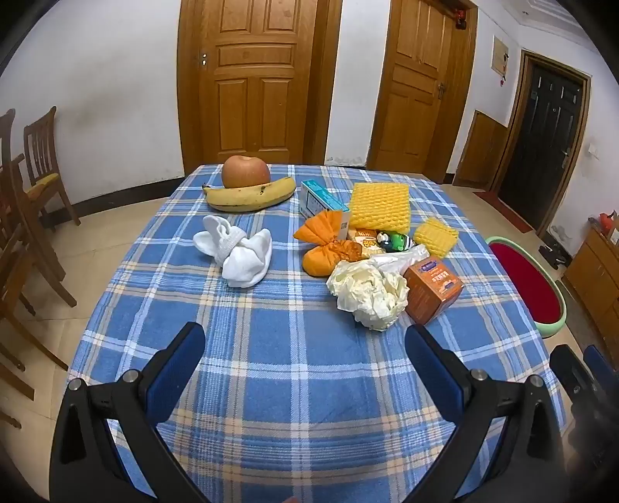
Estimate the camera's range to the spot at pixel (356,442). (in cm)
Depth: 13 cm.
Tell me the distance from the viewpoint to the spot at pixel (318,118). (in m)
It's roughly 1.41 m from the lens.
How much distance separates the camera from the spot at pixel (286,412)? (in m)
Somewhere near 0.15 m.
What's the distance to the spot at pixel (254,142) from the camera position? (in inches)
Maybe 64 in.
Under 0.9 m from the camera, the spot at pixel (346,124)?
no
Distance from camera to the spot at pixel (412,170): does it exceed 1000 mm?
yes
